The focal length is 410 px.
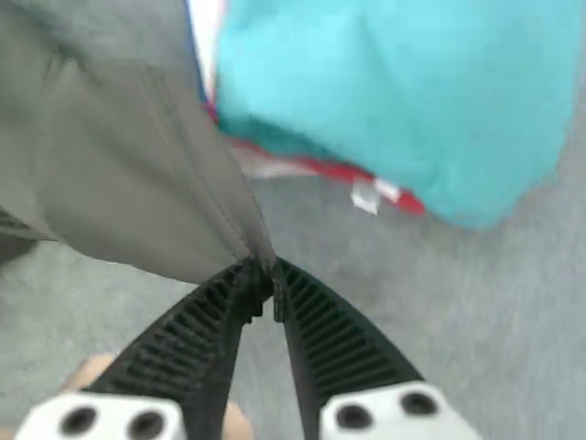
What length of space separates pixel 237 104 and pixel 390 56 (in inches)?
2.89

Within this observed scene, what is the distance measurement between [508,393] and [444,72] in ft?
0.840

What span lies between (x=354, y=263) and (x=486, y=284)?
9.9cm

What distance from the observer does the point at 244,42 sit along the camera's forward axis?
0.636 ft

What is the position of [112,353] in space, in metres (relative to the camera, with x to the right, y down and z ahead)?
(-0.115, 0.090, 0.274)

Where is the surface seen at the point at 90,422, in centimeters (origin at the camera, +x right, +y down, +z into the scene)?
(-3.5, 3.7, 7.4)

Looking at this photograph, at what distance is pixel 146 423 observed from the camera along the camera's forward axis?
0.246 feet

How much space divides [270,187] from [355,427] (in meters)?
0.202

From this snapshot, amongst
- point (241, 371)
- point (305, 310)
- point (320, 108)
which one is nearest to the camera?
point (305, 310)

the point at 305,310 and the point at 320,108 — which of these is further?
the point at 320,108

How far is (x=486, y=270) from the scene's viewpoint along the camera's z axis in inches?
11.75

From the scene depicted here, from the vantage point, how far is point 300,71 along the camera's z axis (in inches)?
7.21

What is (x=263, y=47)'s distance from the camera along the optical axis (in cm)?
19.1

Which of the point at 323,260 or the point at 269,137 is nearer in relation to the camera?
the point at 269,137

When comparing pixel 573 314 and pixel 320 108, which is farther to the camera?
pixel 573 314

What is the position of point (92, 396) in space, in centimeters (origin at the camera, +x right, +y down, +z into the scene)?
(-3.6, 3.4, 7.7)

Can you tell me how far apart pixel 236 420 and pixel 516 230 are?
238 millimetres

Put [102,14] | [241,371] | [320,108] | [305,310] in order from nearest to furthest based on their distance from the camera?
[305,310] → [320,108] → [102,14] → [241,371]

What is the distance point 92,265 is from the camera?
26.3 centimetres

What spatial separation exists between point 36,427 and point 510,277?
1.012ft

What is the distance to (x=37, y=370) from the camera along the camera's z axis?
0.884 ft

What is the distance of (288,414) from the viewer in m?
0.298

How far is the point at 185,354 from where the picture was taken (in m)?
0.092
